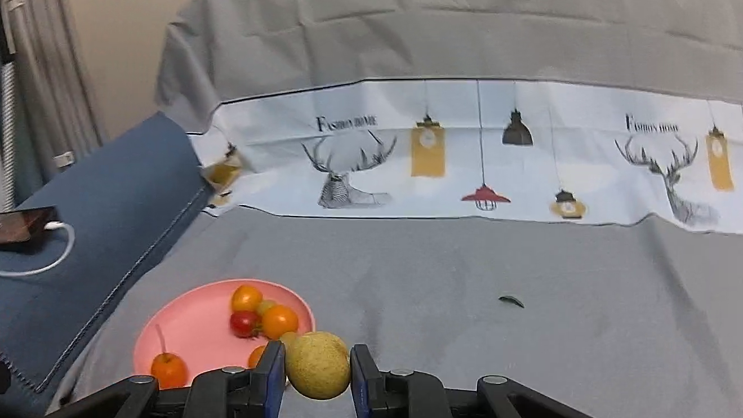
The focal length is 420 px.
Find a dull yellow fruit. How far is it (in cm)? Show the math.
Location: (317, 368)
Edges: (318, 332), (318, 399)
Apparent span = 399 - 332 = 67 px
Actual span ~ 2.2 cm
Distance = focal length * actual span / apparent span = 420 * 2.2 / 67 = 13.8 cm
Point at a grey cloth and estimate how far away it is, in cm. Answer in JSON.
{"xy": [643, 325], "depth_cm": 36.3}
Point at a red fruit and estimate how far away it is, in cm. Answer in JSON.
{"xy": [243, 323], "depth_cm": 45.0}
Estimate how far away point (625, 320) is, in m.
0.38
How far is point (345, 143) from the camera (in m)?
0.75
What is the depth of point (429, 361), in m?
0.39
